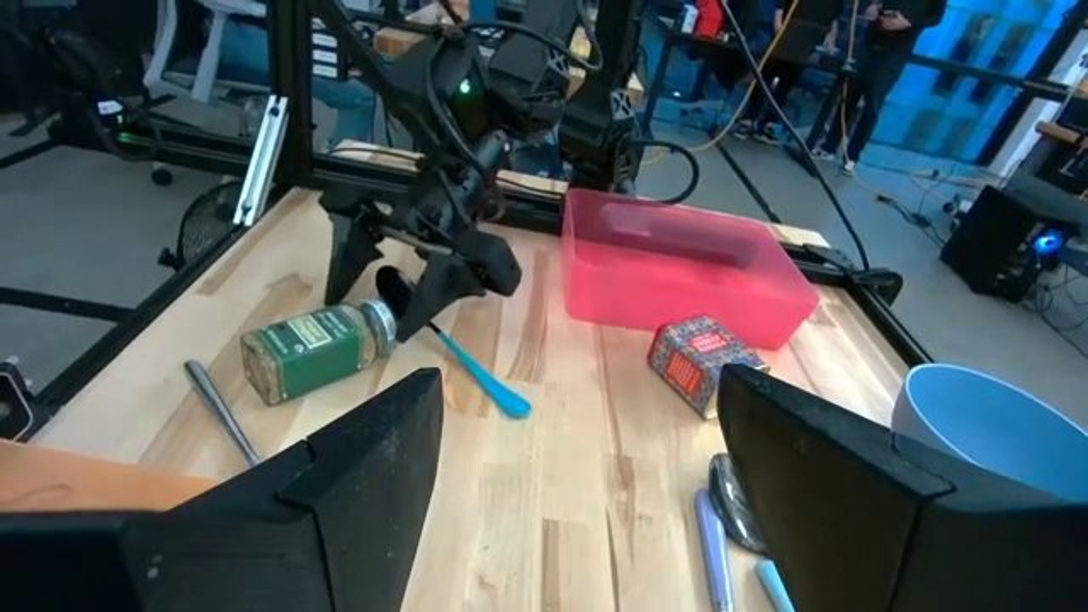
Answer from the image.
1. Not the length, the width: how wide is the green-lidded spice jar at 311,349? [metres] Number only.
0.053
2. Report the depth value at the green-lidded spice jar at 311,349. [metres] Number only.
0.385
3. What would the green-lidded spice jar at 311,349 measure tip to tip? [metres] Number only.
0.108
